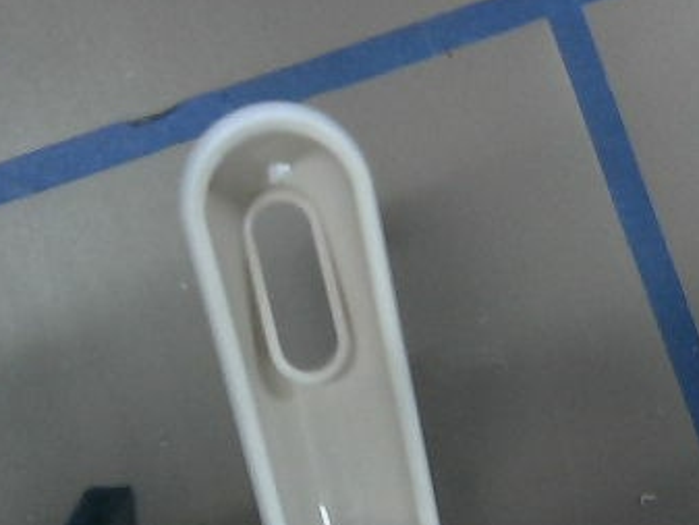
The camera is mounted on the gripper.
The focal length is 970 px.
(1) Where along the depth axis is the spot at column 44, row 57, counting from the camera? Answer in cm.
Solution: 24.6
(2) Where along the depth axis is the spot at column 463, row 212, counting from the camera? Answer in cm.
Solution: 25.2
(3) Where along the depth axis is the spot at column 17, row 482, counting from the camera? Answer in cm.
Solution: 24.1
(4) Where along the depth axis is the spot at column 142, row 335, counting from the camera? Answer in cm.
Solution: 24.5
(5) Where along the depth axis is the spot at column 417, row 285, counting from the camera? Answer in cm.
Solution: 25.0
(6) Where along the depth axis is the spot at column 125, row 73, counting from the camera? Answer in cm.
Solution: 24.7
